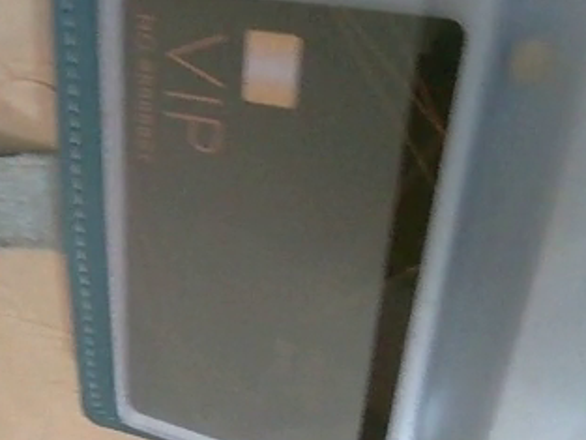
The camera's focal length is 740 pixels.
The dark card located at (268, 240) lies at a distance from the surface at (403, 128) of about 29 mm.
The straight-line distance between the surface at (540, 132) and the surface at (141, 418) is 95 mm.
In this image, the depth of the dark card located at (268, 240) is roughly 125 mm.
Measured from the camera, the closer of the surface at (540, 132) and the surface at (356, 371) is the surface at (540, 132).
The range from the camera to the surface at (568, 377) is 109 mm.
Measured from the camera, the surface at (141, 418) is 149 mm away.
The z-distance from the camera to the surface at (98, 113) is 128 mm.
